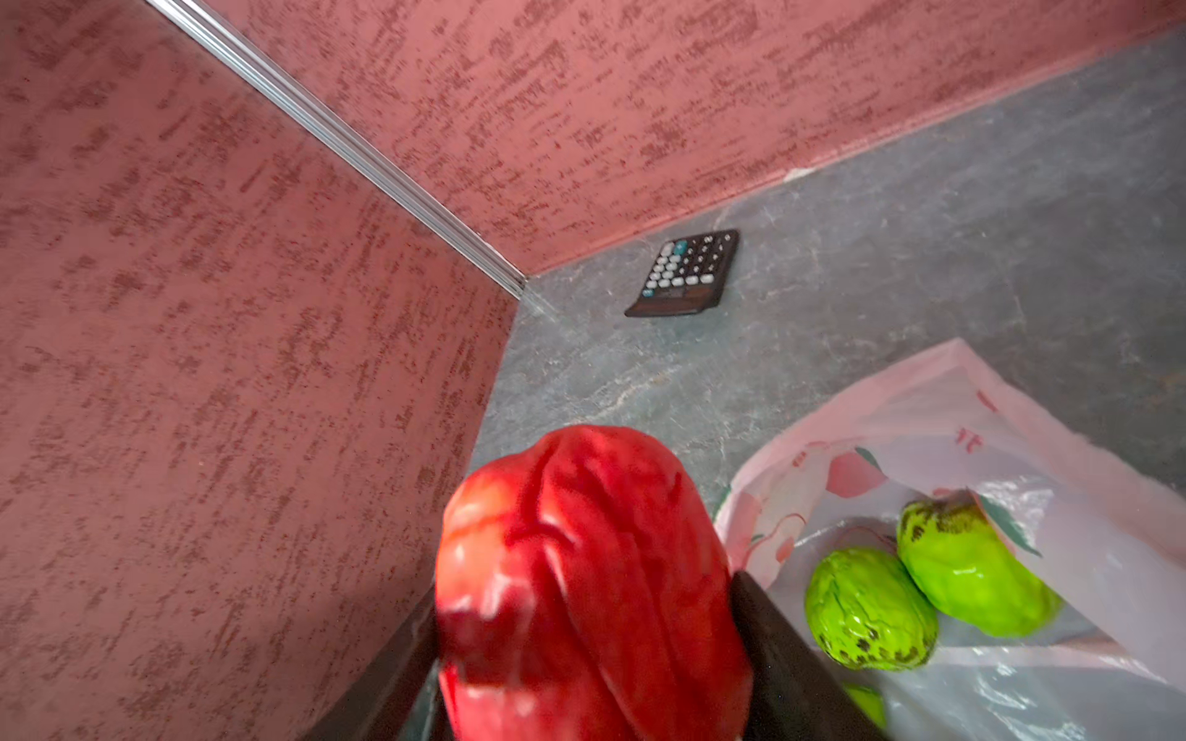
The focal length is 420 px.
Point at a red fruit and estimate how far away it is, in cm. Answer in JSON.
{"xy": [578, 564], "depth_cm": 6.7}
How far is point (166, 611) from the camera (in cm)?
47.3
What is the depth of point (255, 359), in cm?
56.4
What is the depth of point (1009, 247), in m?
0.35
